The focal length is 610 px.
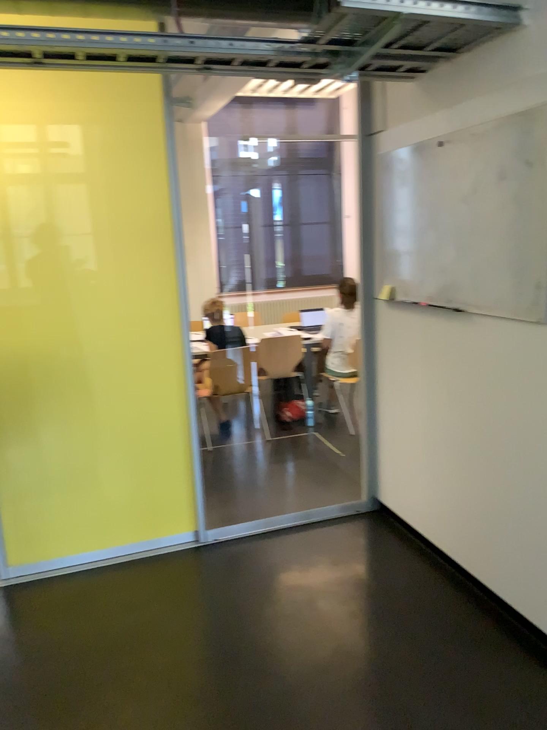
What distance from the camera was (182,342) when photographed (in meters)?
3.21

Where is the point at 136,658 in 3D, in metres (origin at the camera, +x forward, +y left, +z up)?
(2.44, 0.55, -1.22)

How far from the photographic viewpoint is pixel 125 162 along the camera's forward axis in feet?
9.69

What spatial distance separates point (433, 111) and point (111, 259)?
65.4 inches

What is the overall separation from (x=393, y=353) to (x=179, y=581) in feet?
5.26

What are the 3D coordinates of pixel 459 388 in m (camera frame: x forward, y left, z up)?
(2.70, -0.83, -0.14)

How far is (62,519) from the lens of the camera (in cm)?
317

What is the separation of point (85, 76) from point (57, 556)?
239 cm

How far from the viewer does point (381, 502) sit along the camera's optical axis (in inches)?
141

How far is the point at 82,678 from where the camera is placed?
234 centimetres

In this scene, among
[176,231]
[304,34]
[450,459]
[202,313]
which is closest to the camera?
[304,34]

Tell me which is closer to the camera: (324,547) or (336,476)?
(324,547)

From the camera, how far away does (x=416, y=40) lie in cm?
222

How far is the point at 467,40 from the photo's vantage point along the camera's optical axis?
229 centimetres

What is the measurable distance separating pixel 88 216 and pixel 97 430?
1082 millimetres

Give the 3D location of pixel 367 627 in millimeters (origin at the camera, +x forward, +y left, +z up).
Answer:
(2553, -402, -1140)

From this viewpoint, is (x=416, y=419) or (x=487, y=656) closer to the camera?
(x=487, y=656)

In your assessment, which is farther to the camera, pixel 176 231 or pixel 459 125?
pixel 176 231

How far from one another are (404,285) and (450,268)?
41cm

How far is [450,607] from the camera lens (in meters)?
2.67

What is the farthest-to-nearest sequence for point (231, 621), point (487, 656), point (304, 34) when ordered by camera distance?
1. point (231, 621)
2. point (487, 656)
3. point (304, 34)

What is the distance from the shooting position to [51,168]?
9.37ft

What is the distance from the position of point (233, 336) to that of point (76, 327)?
74.9 inches
